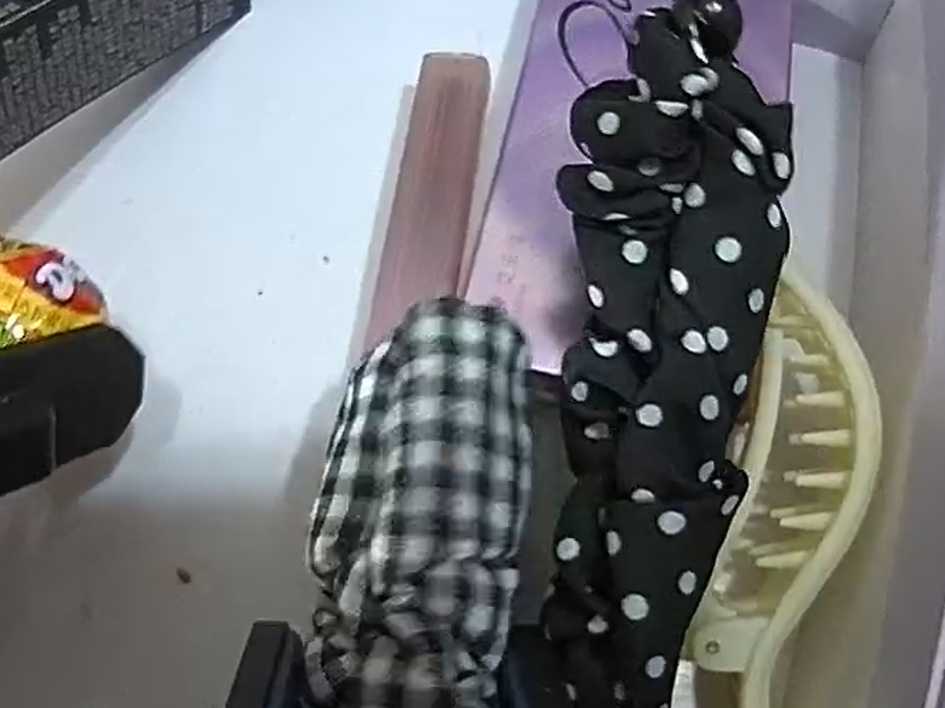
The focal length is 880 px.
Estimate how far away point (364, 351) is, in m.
0.153
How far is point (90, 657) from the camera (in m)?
0.153
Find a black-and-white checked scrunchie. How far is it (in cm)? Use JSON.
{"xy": [417, 468], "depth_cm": 11.5}
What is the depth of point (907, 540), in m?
0.101
